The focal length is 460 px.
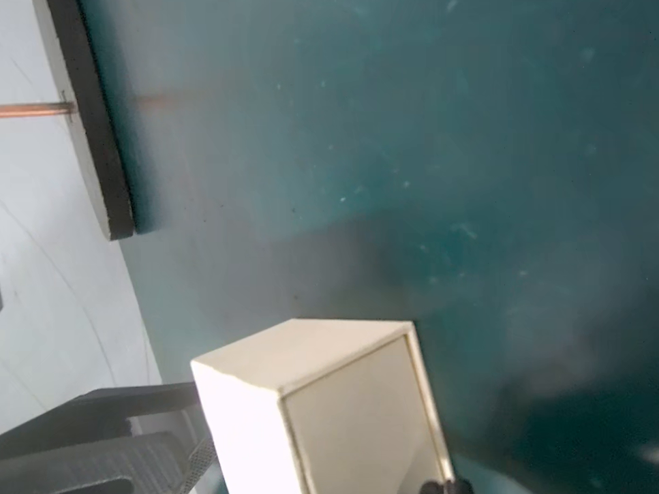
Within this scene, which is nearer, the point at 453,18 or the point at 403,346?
the point at 453,18

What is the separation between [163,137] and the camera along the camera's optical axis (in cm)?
28.3

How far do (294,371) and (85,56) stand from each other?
1.284ft

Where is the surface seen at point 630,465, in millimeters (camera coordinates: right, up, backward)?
(49, -34, -67)

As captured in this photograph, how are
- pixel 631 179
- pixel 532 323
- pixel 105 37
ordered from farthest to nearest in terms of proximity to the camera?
pixel 105 37
pixel 532 323
pixel 631 179

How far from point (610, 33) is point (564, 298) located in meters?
0.039

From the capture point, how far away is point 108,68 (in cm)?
37.6

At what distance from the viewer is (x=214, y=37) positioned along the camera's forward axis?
180 mm

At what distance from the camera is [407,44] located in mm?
91

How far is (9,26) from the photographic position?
65.8 centimetres

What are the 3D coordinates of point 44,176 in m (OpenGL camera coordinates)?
(-0.335, 0.079, -0.651)

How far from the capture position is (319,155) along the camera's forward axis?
0.436 feet

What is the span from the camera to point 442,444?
4.27 inches

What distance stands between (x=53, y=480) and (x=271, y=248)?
0.298 feet

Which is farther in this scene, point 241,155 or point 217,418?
point 241,155

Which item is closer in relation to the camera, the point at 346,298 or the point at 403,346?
the point at 403,346

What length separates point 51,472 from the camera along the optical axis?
0.157m

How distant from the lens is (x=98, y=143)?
418 millimetres

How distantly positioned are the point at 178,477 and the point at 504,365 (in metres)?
0.126

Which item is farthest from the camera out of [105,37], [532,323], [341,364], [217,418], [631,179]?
[105,37]

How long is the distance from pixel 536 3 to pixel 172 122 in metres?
0.226

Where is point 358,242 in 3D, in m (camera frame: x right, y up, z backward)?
(0.009, 0.001, -0.126)
